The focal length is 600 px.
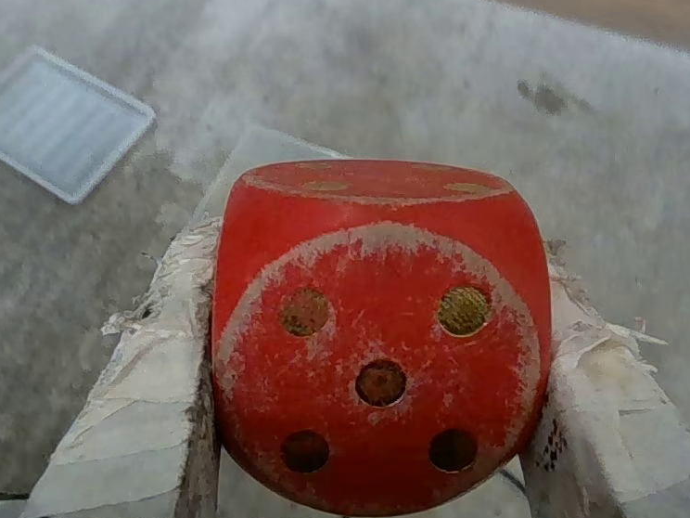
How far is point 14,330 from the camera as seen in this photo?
728 millimetres

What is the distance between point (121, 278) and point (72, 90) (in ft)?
1.100

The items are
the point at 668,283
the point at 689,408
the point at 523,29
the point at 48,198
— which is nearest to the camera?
the point at 689,408

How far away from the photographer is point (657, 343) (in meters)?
0.691

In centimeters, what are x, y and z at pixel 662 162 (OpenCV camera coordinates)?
(40.5, -12.2, 79.2)

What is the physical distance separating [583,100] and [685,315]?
12.49 inches

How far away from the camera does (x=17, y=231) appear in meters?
0.790

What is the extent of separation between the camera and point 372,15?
928 mm

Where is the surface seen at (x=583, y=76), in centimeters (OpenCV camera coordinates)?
(33.0, -25.2, 85.7)

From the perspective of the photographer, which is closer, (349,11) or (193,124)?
(193,124)

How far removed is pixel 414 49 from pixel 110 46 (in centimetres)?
47.1

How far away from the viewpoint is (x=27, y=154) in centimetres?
84.2

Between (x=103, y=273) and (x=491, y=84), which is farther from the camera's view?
(x=491, y=84)

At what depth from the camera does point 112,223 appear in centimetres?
78.9

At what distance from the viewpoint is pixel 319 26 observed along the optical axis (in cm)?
92.4

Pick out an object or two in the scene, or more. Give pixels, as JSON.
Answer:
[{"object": "red die", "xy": [377, 337]}]

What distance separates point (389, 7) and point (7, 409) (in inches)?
30.51

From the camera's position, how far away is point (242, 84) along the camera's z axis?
88.1 centimetres
